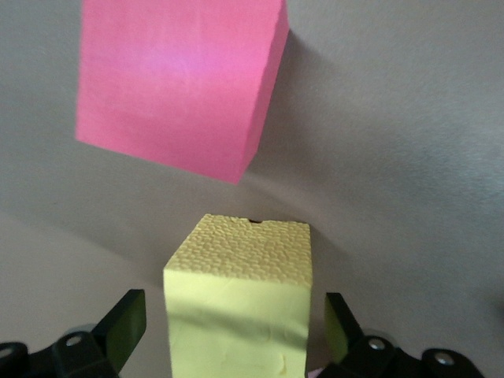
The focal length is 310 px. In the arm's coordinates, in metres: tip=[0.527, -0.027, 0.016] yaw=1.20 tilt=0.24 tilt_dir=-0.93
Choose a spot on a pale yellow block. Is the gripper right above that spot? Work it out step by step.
Pale yellow block: pixel (239, 275)
Spot straight below the gripper: (235, 307)
Gap right in the picture ≈ 0.010 m
Gap up in the picture ≈ 0.041 m
Picture right, in the arm's axes = (cos(yaw), sin(yaw)) = (cos(1.20), sin(1.20)) = (0.362, 0.932)
Picture up, in the arm's axes = (-sin(yaw), cos(yaw)) = (-0.932, 0.362)
Move = gap right × picture right + gap up × picture up = 0.010 × (0.362, 0.932) + 0.041 × (-0.932, 0.362) = (-0.035, 0.024) m
Target = tip + move = (0.527, -0.027) + (-0.035, 0.024) = (0.492, -0.003) m
Distance to move = √((-0.035)² + 0.024²) = 0.042 m
Lined up (within 0.02 m)? 0.042 ≥ 0.02, so no
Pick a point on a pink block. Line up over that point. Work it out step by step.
Pink block: pixel (177, 78)
Spot straight below the gripper: (235, 307)
Gap right in the picture ≈ -0.006 m
Gap up in the picture ≈ 0.114 m
Picture right, in the arm's axes = (cos(yaw), sin(yaw)) = (cos(1.20), sin(1.20)) = (0.362, 0.932)
Picture up, in the arm's axes = (-sin(yaw), cos(yaw)) = (-0.932, 0.362)
Move = gap right × picture right + gap up × picture up = -0.006 × (0.362, 0.932) + 0.114 × (-0.932, 0.362) = (-0.108, 0.036) m
Target = tip + move = (0.527, -0.027) + (-0.108, 0.036) = (0.419, 0.009) m
Distance to move = √((-0.108)² + 0.036²) = 0.114 m
Already lined up (within 0.02 m)? 0.114 ≥ 0.02, so no
